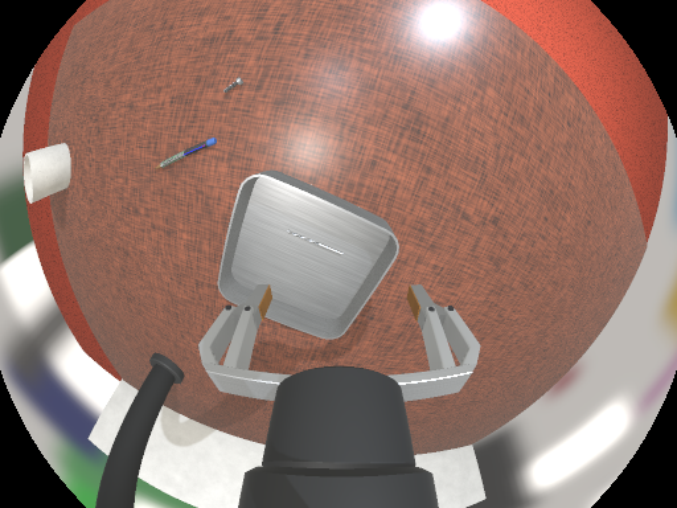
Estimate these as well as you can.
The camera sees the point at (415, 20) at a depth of 0.11 metres.
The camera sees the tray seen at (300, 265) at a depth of 0.22 metres.
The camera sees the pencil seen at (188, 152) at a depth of 0.17 metres.
